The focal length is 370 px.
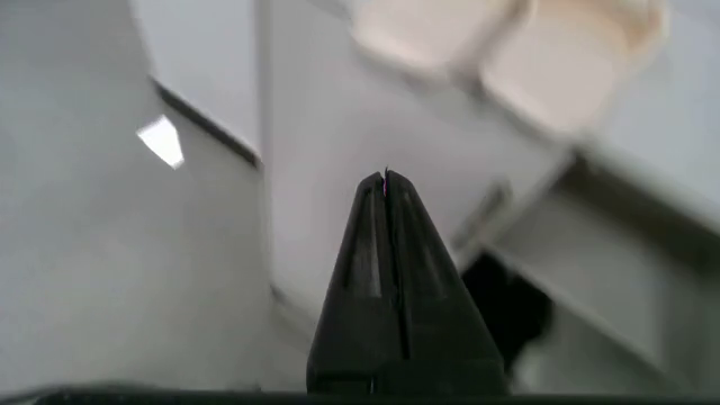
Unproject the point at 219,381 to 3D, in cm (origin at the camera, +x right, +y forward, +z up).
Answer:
(-29.4, 78.0, -38.6)

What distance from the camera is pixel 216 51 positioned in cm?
73.5

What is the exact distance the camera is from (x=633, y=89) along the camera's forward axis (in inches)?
11.52

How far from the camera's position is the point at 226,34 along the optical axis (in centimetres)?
69.0

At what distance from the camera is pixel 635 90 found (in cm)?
29.2

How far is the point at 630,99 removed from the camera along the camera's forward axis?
28.5 cm

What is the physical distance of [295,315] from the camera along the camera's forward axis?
0.868 metres

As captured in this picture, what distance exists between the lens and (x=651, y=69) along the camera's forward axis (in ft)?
1.018

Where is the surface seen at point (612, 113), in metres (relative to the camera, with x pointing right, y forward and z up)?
(0.189, 0.272, 0.065)

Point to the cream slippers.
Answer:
(507, 51)

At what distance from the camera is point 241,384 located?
785mm
